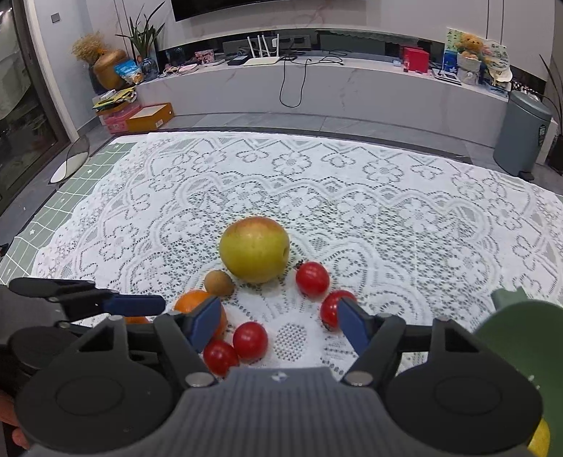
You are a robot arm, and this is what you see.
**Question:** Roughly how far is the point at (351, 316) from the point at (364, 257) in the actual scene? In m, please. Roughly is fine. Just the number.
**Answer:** 0.17

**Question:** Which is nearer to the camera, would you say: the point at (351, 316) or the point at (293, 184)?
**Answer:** point at (351, 316)

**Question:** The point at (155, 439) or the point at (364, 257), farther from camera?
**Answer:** point at (364, 257)

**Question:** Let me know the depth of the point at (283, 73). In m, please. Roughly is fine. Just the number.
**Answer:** 1.32

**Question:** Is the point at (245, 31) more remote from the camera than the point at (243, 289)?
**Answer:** yes

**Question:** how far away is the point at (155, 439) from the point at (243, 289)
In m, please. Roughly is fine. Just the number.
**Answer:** 0.23

